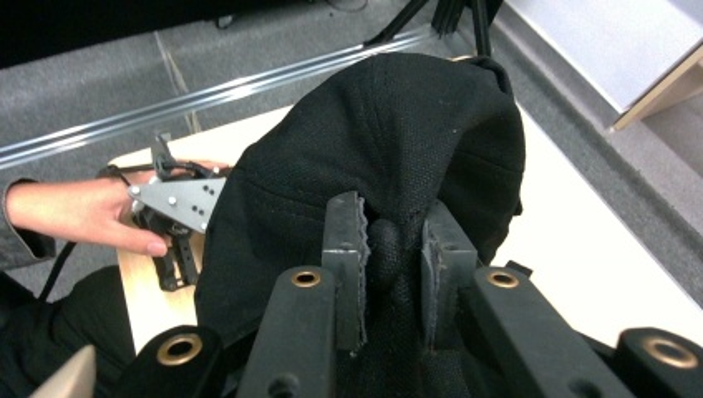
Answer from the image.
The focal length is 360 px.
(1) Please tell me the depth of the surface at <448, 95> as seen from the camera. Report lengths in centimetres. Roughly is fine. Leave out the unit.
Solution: 11
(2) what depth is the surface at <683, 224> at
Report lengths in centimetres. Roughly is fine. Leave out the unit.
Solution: 120
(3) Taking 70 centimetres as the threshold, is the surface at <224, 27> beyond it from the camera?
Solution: Yes
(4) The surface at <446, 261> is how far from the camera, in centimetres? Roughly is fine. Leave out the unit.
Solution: 8
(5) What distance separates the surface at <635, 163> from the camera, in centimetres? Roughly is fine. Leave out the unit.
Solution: 131
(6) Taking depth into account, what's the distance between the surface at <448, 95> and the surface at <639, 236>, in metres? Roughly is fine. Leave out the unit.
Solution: 1.41
